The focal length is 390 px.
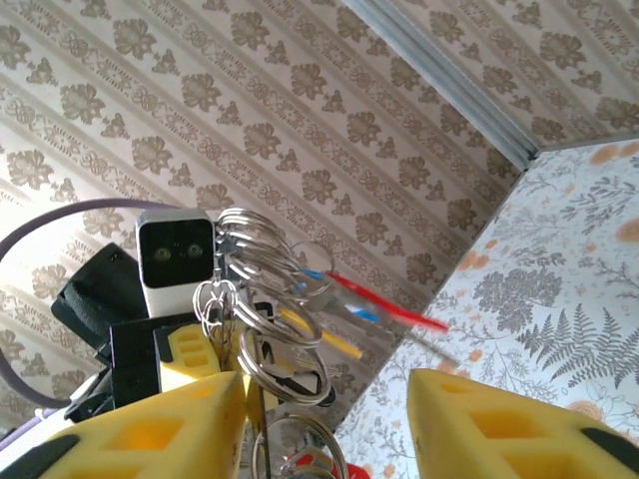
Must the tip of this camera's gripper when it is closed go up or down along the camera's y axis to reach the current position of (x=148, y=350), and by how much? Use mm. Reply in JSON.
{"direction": "down", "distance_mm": 28}

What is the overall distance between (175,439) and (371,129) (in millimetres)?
747

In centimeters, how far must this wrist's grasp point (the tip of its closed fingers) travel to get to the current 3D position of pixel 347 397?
76.9

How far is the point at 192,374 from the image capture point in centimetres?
17.3

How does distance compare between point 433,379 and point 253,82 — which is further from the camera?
point 253,82

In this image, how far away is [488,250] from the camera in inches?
26.66

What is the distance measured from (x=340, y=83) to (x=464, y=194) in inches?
13.29

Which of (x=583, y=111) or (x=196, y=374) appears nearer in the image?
(x=196, y=374)

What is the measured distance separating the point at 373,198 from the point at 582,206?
350 mm

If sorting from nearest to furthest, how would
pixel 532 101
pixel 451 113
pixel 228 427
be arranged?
pixel 228 427 < pixel 532 101 < pixel 451 113

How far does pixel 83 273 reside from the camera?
0.274 m

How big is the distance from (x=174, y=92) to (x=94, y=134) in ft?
0.505

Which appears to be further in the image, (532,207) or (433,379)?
(532,207)

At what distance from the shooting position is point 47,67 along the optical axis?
0.642 metres

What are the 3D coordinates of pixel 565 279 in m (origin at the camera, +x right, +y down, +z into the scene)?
(0.316, 0.053, 0.501)

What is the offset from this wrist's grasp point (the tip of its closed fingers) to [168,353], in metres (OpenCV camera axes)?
(-0.076, 0.020, 0.096)

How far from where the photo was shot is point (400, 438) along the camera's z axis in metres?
0.567

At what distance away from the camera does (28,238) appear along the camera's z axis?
0.658 meters

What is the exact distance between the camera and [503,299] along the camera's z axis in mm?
572

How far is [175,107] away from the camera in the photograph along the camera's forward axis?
2.250 feet

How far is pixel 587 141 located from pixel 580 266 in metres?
0.288

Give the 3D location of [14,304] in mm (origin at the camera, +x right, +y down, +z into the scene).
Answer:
(-531, 113, 665)

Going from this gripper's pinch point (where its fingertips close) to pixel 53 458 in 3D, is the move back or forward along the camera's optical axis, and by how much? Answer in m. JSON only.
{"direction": "back", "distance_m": 0.035}

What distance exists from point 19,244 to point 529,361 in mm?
802

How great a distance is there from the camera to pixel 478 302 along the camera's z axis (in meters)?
0.615

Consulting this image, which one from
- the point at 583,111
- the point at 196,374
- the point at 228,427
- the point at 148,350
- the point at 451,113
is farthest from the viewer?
the point at 451,113

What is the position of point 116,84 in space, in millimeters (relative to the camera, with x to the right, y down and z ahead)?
(-354, -266, 664)
